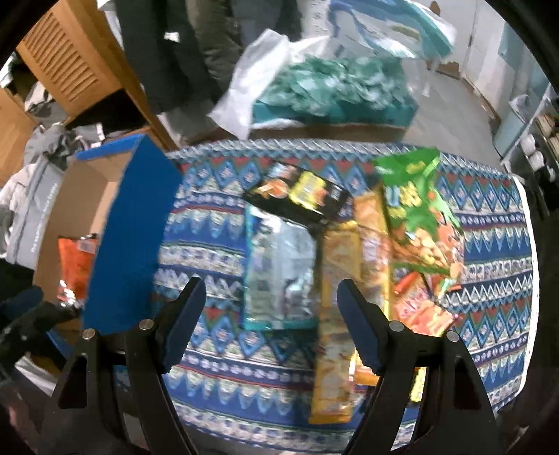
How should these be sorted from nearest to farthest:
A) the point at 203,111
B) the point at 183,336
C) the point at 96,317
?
the point at 183,336 → the point at 96,317 → the point at 203,111

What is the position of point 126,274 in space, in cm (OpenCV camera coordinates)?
(-17.3, 5.7, 21.3)

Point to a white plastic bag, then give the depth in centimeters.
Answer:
(252, 77), 35.3 centimeters

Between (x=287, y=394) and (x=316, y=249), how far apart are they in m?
0.170

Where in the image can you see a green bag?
(416, 210)

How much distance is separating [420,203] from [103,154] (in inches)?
17.05

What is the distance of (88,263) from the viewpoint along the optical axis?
0.255 m

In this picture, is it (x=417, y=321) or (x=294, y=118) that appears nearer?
(x=417, y=321)

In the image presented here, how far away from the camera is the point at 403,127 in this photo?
0.370 meters

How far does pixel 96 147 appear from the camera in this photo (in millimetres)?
244

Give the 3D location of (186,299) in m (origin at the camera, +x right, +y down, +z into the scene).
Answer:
(-0.038, 0.033, 0.089)

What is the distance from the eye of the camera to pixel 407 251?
18.2cm

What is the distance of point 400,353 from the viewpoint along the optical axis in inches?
2.13

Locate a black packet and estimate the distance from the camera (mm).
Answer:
(300,200), 228 mm

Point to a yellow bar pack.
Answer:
[335, 315]

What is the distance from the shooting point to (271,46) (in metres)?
0.321

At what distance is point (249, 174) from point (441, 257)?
25.5 cm

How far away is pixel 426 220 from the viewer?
0.557 feet

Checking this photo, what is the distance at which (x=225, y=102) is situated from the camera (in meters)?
0.429

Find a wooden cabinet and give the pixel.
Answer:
[66, 60]

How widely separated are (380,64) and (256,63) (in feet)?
0.780

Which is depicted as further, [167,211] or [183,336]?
[167,211]

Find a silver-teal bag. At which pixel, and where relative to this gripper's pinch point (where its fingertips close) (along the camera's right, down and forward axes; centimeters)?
(280, 273), offset (0.9, 1.4, 9.9)
